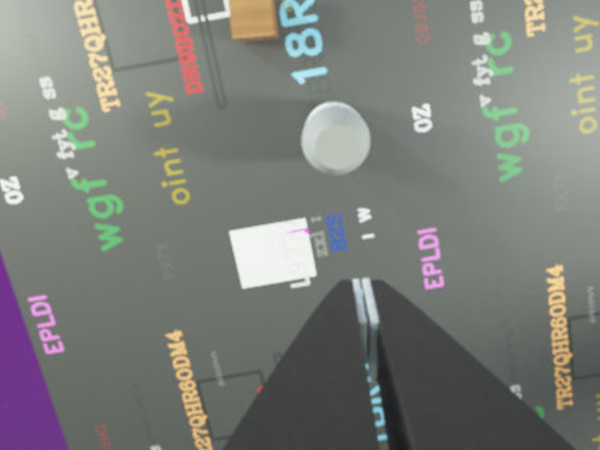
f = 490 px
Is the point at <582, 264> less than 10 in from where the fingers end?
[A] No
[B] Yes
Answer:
[A] No
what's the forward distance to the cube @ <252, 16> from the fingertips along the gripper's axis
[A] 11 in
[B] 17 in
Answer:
[A] 11 in
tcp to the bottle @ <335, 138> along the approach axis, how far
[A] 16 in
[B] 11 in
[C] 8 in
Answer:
[C] 8 in
